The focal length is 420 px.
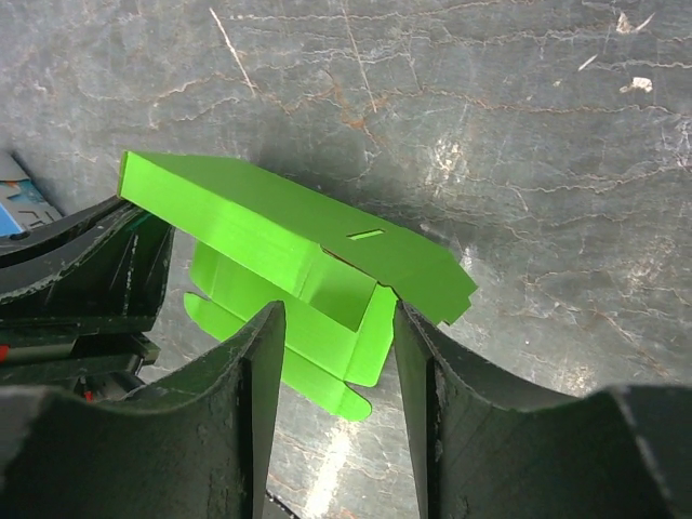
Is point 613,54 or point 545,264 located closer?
point 613,54

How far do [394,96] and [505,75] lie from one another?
0.057 metres

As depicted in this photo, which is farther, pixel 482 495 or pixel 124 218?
pixel 124 218

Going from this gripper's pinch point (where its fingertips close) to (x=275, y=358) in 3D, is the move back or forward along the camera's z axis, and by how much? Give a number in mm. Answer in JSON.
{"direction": "back", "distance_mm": 20}

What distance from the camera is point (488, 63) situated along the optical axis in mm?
201

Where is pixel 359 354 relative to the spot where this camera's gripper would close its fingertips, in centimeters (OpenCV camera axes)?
(1.1, 3.7, 10.1)

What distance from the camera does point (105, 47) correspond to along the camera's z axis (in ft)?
1.124

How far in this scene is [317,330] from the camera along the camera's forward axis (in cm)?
26.3

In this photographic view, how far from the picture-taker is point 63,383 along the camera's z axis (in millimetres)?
202

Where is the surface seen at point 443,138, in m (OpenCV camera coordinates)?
(0.052, -0.063, 0.219)

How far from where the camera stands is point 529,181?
202 millimetres

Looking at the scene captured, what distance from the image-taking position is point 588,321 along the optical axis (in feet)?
0.657

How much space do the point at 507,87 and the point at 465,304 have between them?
10.5cm

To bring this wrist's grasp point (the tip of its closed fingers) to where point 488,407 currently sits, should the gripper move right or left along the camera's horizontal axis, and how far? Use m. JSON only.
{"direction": "right", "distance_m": 0.023}

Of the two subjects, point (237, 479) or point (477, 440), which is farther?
point (237, 479)

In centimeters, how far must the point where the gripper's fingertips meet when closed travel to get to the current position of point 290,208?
6.6

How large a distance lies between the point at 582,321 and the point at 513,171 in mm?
80

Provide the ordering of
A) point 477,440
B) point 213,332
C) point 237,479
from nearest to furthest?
point 477,440 < point 237,479 < point 213,332

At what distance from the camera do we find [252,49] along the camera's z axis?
269 mm

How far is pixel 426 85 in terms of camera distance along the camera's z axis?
0.715 ft

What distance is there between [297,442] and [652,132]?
0.944 ft

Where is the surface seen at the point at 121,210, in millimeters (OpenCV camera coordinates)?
(-115, -26, 217)

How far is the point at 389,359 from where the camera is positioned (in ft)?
0.857

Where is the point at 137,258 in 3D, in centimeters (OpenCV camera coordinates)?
(-11.1, -0.1, 22.7)

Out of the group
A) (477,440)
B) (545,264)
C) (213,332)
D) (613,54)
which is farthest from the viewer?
(213,332)

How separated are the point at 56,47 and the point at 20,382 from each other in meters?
0.339

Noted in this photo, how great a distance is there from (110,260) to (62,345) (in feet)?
0.154
